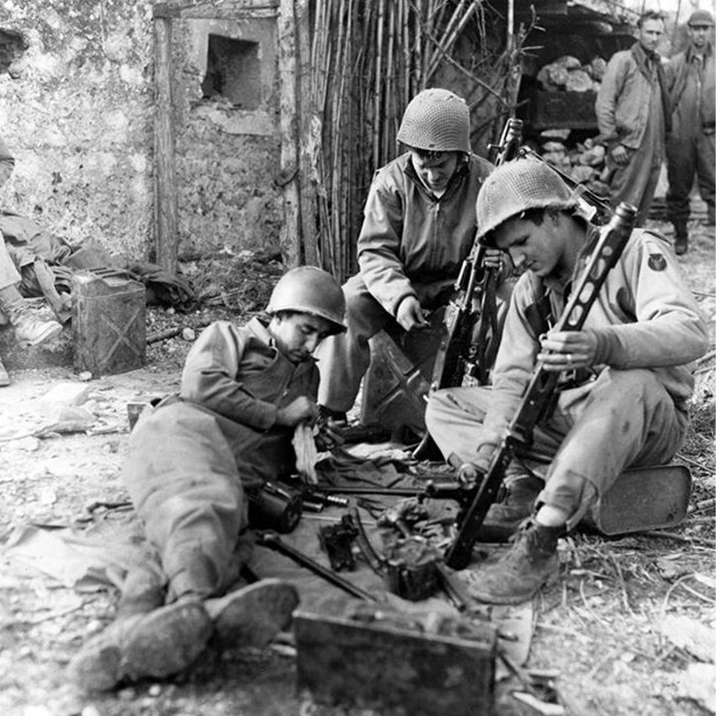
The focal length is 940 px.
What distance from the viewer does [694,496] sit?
4461mm

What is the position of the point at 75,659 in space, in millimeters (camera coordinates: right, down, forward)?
(-787, 840, 2631)

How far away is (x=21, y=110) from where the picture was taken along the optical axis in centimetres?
723

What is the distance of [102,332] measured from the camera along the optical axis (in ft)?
21.0

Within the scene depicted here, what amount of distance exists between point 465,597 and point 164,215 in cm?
540

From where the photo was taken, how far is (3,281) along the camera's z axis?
6.45 m

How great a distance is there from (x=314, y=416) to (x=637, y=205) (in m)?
6.99

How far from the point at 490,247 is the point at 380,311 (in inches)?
51.7

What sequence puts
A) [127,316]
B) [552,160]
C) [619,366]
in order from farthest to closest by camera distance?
1. [552,160]
2. [127,316]
3. [619,366]

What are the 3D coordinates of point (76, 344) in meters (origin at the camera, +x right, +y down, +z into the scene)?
(-1.92, -0.10, 6.42)

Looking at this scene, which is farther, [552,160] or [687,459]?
[552,160]

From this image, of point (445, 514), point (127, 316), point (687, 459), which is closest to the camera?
point (445, 514)

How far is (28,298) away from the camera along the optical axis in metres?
6.76

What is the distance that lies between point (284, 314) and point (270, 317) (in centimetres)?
53

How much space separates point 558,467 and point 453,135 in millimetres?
2305

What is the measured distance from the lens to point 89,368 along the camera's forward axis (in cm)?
639

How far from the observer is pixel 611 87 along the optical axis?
9586 millimetres

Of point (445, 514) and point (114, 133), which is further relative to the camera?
point (114, 133)

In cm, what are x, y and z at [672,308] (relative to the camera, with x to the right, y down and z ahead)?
(117, -18, 351)

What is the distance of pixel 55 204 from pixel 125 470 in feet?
14.9

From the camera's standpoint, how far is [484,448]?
3.81 meters

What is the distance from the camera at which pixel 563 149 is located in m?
10.4

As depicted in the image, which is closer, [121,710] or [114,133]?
[121,710]
